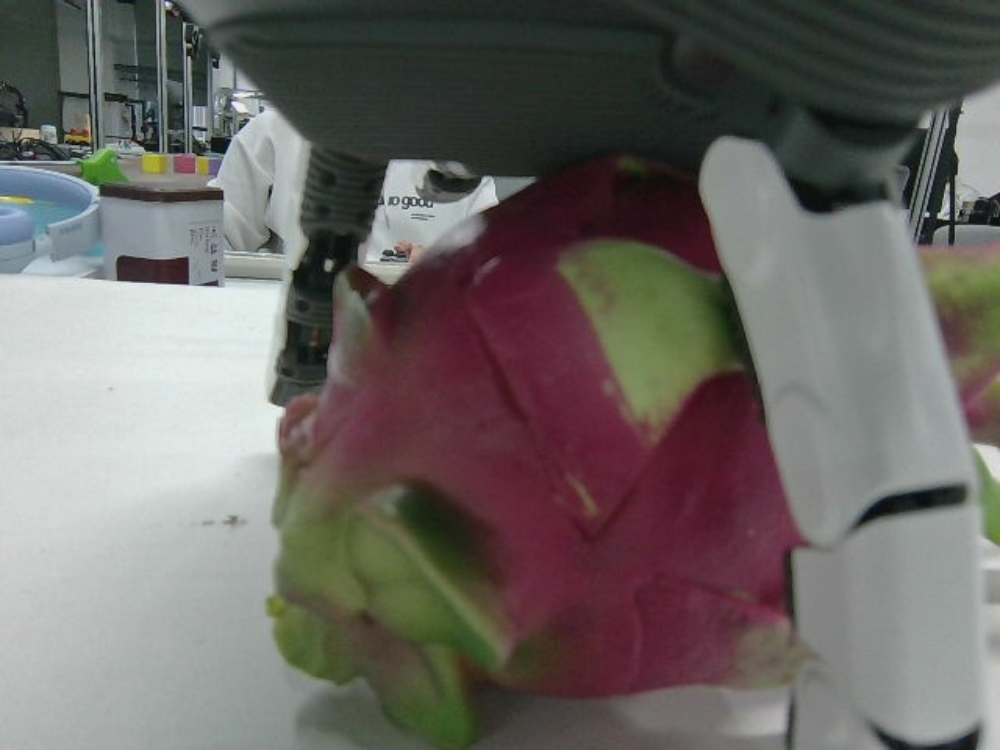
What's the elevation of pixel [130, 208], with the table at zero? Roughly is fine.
It's 4 centimetres up.
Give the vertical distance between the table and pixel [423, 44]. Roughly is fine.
Its height is 11 centimetres.
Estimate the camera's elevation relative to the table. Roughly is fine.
The camera is at 10 centimetres.
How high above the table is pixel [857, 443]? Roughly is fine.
Its height is 8 centimetres.
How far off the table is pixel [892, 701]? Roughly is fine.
Its height is 6 centimetres.
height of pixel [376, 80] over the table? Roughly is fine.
Its height is 11 centimetres.
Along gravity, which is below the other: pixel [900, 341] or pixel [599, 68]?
It's pixel [900, 341].
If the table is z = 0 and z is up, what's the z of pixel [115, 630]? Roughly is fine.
Its height is 0 centimetres.
